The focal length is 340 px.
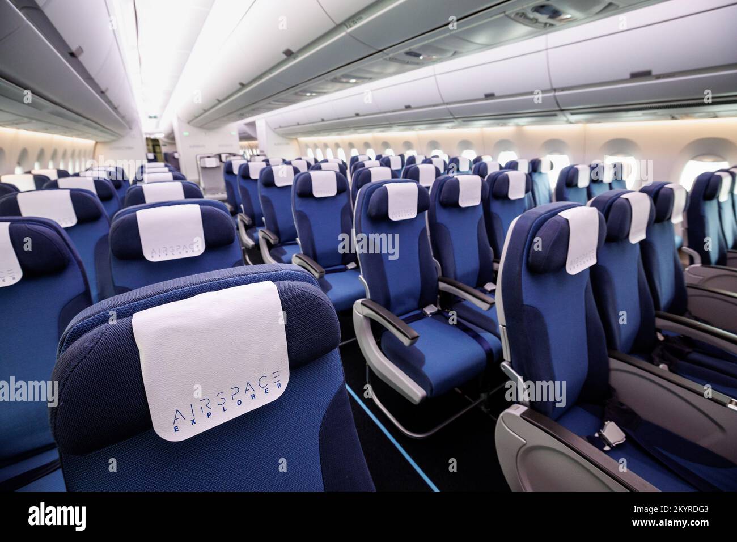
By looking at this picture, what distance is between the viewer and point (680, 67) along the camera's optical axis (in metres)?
3.45

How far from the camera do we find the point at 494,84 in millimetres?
5336

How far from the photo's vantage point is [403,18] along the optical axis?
9.11 feet

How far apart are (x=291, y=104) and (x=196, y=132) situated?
8403 millimetres

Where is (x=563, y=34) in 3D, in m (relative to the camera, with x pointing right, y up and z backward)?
(2.43, 2.93, -4.18)

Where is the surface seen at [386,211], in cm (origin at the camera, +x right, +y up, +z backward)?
(12, 40, -224)

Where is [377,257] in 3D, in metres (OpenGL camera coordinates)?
(0.06, 0.09, -2.29)

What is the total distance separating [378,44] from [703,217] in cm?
359

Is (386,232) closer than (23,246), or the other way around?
(23,246)

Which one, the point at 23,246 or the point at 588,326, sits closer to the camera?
the point at 23,246

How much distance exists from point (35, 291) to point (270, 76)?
205 inches

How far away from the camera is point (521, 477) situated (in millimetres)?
1429

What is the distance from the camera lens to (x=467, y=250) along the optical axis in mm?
2824

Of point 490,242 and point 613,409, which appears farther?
point 490,242

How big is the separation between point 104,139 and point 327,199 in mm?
13263

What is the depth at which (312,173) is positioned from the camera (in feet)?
10.4

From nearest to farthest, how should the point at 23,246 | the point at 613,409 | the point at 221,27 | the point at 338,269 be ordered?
the point at 23,246 → the point at 613,409 → the point at 338,269 → the point at 221,27

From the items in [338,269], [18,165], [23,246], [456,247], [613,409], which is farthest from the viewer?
[18,165]

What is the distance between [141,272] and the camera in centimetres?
171

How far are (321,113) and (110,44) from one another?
24.6 ft

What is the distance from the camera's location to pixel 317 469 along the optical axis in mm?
865

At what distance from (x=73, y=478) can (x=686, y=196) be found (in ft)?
12.6

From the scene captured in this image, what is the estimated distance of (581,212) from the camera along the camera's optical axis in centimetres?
142
